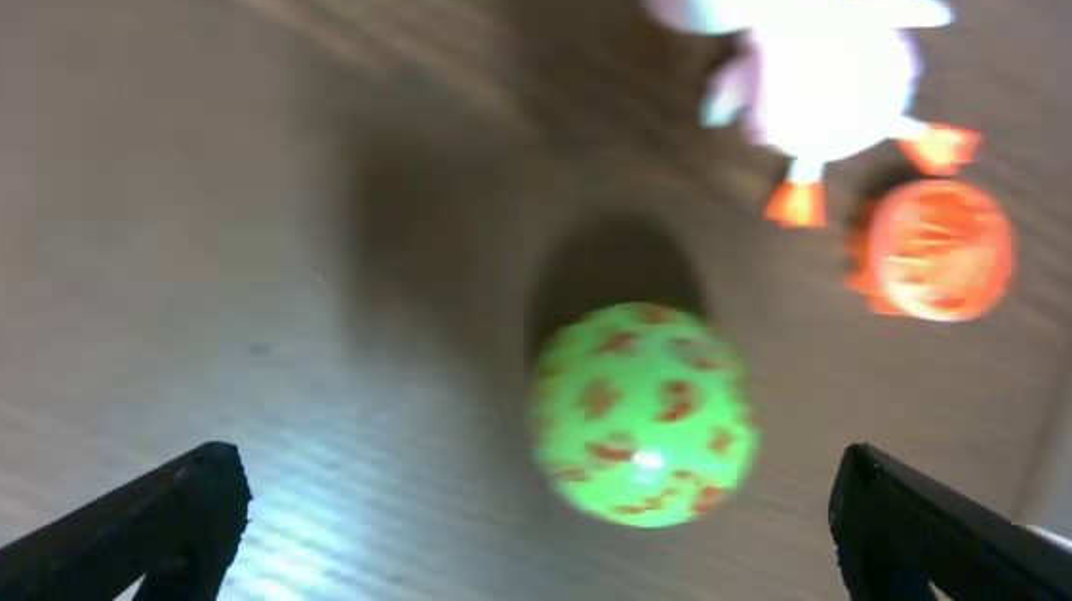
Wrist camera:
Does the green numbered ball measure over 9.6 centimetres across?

no

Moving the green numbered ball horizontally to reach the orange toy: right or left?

right

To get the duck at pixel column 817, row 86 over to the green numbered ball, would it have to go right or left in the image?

left

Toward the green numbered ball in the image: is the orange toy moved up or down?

down

